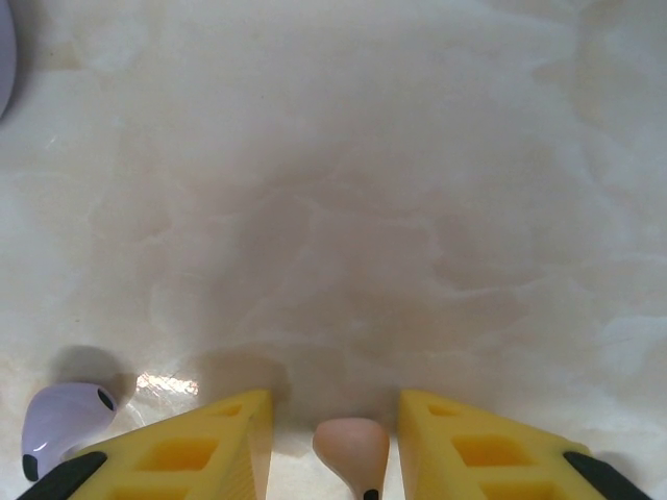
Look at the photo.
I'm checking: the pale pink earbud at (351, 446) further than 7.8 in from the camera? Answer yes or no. no
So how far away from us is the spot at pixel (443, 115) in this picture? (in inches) 3.1 in
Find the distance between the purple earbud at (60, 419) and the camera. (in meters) 0.082 m
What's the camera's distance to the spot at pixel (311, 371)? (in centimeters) 9.1 cm
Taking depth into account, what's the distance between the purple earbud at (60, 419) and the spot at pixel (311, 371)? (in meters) 0.052 m
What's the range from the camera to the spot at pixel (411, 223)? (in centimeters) 8.4 cm
